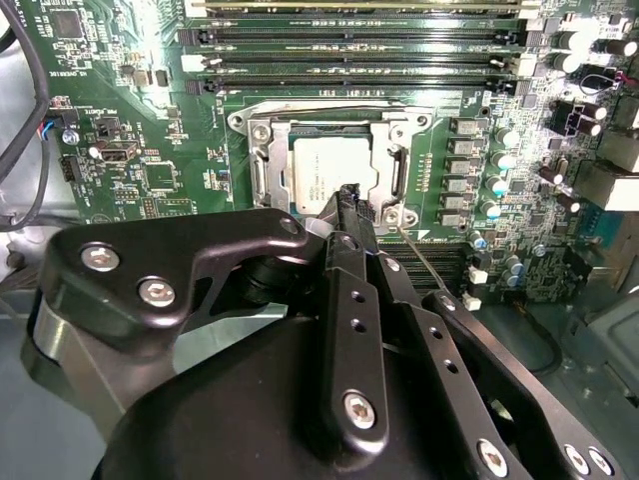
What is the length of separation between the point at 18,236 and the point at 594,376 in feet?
1.132

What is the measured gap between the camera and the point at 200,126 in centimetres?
20.2

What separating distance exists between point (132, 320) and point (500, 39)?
7.54 inches

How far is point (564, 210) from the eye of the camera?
227 mm

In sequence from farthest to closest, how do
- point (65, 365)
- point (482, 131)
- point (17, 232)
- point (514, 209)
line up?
point (17, 232)
point (514, 209)
point (482, 131)
point (65, 365)

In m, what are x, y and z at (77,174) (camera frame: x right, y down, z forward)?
(-0.129, -0.034, 0.210)

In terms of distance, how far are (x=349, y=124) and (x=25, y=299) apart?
236 millimetres

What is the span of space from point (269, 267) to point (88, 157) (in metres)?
0.156

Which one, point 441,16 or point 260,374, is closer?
point 260,374

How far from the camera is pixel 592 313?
216mm

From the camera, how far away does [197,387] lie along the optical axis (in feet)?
0.211

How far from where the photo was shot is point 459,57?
185 mm

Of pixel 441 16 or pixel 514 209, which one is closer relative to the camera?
pixel 441 16

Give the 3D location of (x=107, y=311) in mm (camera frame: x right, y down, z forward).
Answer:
(-35, 12, 66)

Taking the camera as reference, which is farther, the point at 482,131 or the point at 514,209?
the point at 514,209

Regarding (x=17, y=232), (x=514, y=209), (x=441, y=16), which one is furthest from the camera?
(x=17, y=232)

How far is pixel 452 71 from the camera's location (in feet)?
0.619

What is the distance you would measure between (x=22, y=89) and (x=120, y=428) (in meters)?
0.221

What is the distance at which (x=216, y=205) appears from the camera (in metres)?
0.223

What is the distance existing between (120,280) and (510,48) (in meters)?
0.190

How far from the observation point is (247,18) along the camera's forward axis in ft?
0.579

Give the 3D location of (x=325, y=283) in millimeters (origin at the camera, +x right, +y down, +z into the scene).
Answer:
(2, 12, 101)

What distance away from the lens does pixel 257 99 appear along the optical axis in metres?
0.195
